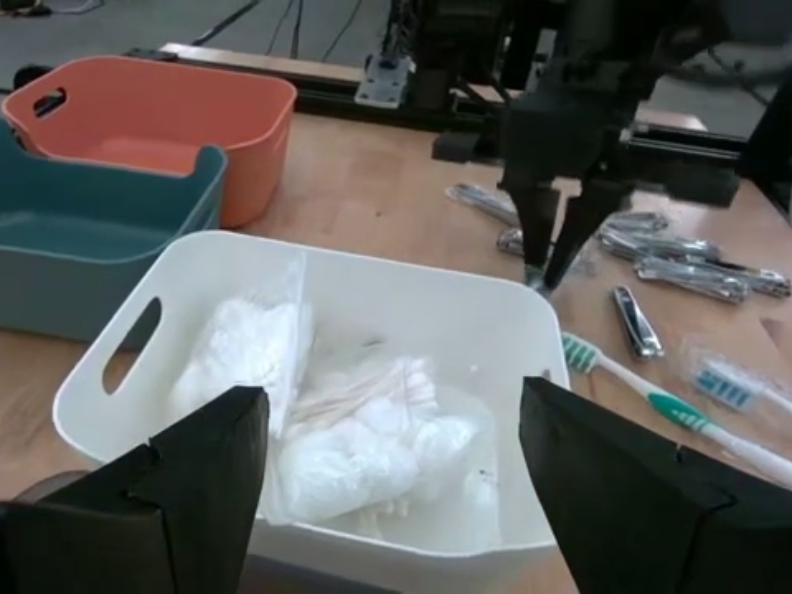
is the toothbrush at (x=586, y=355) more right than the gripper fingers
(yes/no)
yes

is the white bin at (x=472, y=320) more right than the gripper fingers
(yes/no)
yes

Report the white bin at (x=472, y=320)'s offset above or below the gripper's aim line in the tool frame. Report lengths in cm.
down by 4.5 cm

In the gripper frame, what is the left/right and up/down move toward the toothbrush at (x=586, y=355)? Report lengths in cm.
right by 14.0 cm and down by 8.8 cm

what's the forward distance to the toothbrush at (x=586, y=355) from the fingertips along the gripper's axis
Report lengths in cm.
20.2 cm

